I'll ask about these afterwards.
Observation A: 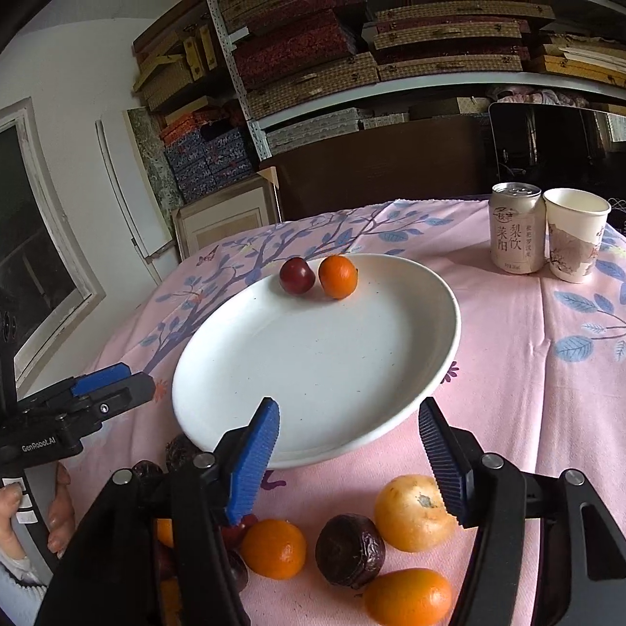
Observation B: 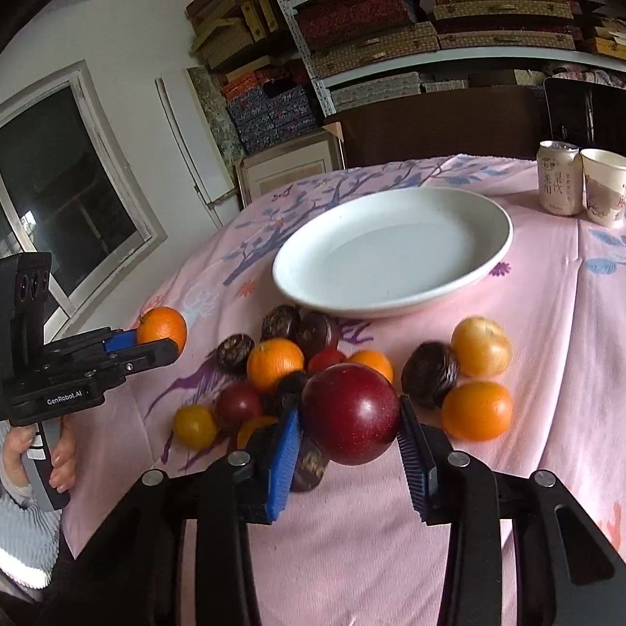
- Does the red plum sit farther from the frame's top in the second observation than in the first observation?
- Yes.
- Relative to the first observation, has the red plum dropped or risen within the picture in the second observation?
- Dropped.
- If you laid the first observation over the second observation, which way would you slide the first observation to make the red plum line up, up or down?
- Down.
